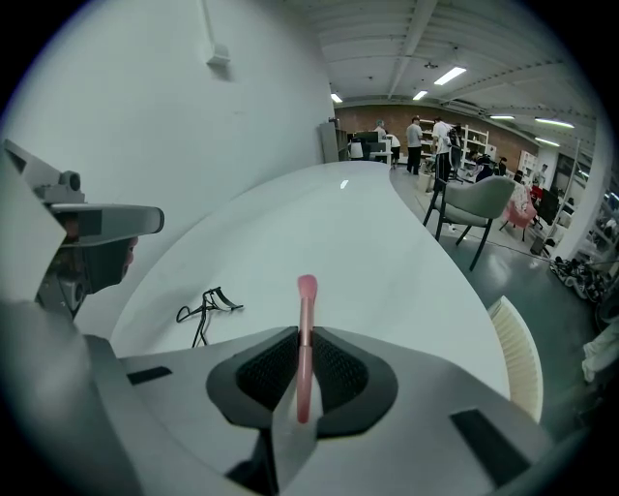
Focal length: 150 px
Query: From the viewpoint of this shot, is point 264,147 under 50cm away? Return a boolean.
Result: False
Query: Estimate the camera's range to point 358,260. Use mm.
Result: 172mm
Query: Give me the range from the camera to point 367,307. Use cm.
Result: 12.6cm
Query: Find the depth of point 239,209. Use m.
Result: 0.392m
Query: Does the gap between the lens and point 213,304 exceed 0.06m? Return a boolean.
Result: True
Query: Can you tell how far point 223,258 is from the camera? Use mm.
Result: 224mm
